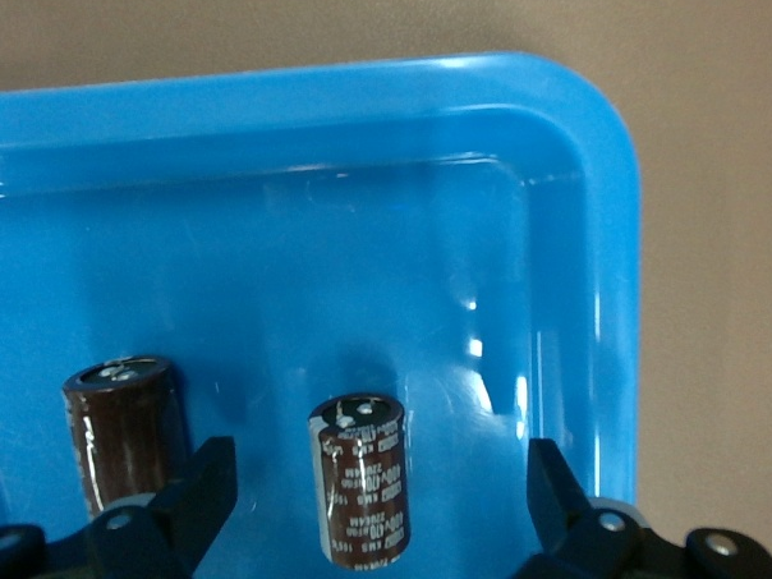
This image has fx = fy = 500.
Prompt: With the camera turning leftward, would whatever is at the centre of the current view leave the shot later or earlier than the brown capacitor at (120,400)?
(1) earlier
(2) later
Response: 1

Prompt: Moving sideways at a steady speed, the brown capacitor would exit the picture quickest by heading which way, right or left?
(1) right
(2) left
Response: 2

